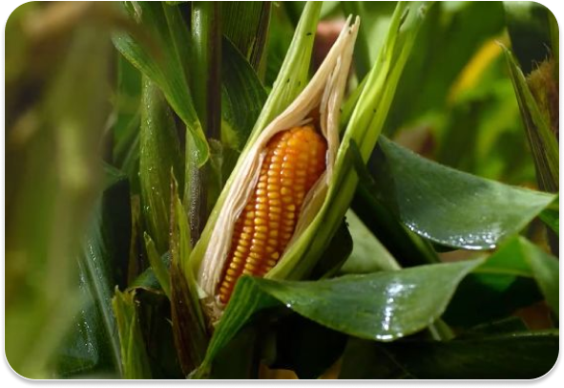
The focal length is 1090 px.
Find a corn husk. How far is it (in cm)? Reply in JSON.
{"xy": [255, 155], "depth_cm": 87.4}
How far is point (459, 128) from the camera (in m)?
0.909
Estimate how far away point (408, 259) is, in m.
0.884
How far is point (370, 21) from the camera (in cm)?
89.5
